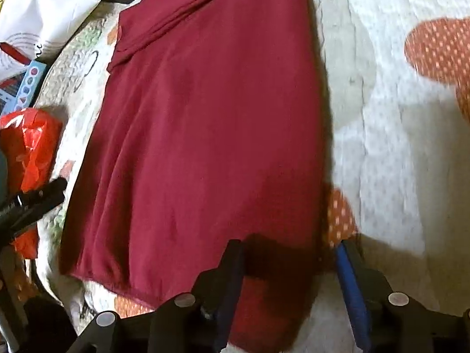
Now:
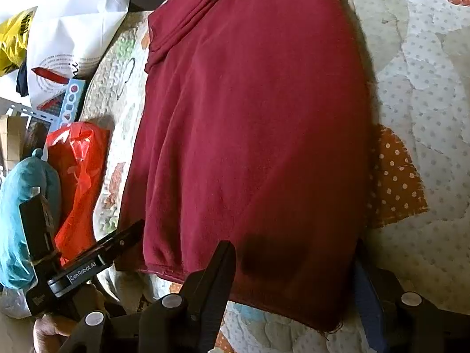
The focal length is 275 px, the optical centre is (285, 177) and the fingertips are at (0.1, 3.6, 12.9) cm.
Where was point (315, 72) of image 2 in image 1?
[276, 124]
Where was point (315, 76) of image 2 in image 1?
[276, 128]
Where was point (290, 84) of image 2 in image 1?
[251, 130]
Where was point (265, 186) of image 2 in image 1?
[218, 223]
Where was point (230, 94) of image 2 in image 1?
[192, 123]
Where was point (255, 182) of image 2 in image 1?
[208, 218]
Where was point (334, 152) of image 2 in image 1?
[285, 205]
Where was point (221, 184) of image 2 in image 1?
[175, 213]
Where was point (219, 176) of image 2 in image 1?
[173, 204]
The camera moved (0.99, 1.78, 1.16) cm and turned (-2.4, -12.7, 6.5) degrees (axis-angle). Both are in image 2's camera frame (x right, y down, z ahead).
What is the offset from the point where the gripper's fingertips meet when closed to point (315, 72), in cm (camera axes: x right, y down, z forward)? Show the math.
In image 1: (276, 124)
Lens distortion: too large to triangulate
Depth by eye ≈ 14.2 cm
Right of the camera ≈ 1.6 cm
Down from the camera ≈ -5.8 cm
From the fingertips = (right, down, depth) - fingertips = (1.6, -5.8, 14.2) - (0.1, 3.6, 12.9) = (1.5, -9.4, 1.3) cm
Between the fingers? no
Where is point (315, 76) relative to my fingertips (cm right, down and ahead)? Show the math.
In image 1: (276, 128)
Lens distortion: too large to triangulate
Depth by eye ≈ 14.1 cm
Right of the camera ≈ 1.6 cm
Down from the camera ≈ -5.5 cm
From the fingertips = (right, down, depth) - fingertips = (1.6, -5.5, 14.1) - (0.1, 3.6, 12.9) = (1.5, -9.1, 1.2) cm
Between the fingers? no
